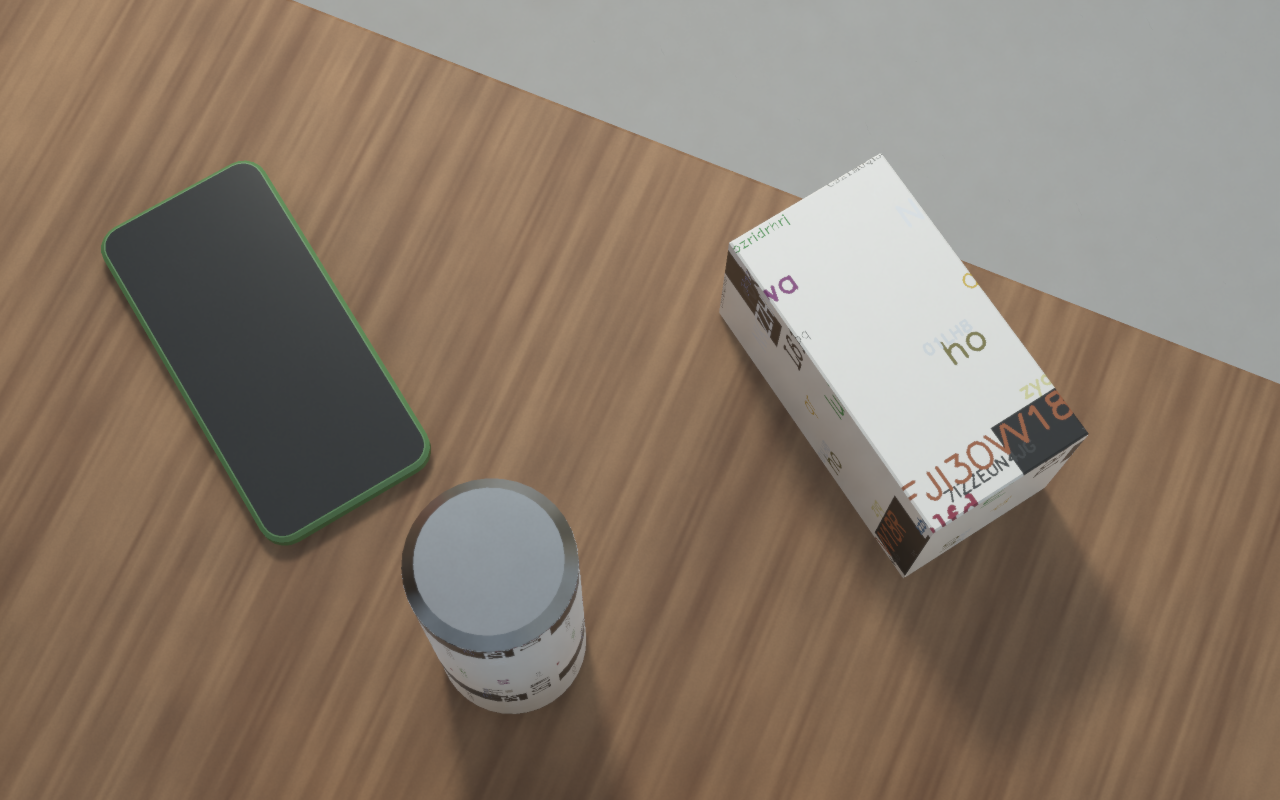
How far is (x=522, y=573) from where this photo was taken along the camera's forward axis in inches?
21.83

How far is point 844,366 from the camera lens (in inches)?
25.26

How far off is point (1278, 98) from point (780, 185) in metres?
0.427

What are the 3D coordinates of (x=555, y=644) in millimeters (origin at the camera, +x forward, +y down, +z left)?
(583, 76, 26)

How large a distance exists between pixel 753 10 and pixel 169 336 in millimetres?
970

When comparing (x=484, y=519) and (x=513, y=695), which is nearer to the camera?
(x=484, y=519)

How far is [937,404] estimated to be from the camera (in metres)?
0.638

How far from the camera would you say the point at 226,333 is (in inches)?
27.95

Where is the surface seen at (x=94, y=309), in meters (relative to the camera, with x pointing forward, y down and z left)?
(0.721, -0.035, 0.210)

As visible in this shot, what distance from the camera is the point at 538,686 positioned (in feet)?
2.063

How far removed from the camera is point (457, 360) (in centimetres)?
71.6

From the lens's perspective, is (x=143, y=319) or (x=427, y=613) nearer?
(x=427, y=613)

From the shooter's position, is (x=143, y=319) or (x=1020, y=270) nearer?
(x=143, y=319)

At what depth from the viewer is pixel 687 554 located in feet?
2.276

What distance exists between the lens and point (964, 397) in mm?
639

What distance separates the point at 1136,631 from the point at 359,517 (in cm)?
29.0

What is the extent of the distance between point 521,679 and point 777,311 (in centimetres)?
15.5

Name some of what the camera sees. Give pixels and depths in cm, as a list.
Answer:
- can (498, 593): 55.2 cm
